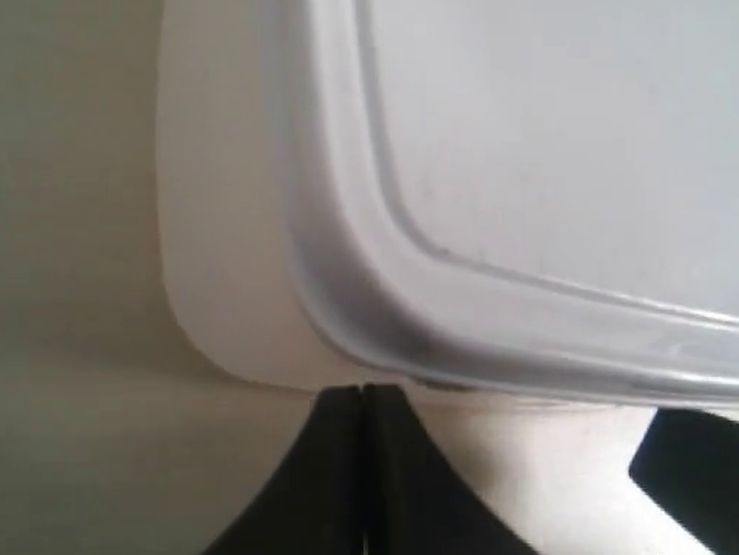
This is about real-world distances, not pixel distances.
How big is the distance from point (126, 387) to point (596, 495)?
141 mm

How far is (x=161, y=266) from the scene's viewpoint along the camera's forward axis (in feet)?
0.48

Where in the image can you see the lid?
(546, 149)

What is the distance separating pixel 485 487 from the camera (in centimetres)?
18.6

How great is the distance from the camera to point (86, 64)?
14.4 centimetres

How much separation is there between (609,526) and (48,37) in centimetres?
19.1

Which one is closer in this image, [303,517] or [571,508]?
[303,517]

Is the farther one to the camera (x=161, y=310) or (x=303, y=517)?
(x=161, y=310)

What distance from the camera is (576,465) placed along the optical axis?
0.21 metres

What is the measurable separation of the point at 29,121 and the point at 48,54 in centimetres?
1.6

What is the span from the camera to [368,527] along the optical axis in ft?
0.34

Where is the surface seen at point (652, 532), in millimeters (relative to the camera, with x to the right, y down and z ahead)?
(85, 76, 223)

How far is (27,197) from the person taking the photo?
0.422ft

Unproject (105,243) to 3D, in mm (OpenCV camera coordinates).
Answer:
(-51, -7, 137)

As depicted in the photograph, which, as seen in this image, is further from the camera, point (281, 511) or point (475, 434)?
point (475, 434)

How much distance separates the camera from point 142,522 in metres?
0.13

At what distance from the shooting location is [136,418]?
13.4 centimetres

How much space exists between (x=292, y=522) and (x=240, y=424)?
0.242 ft
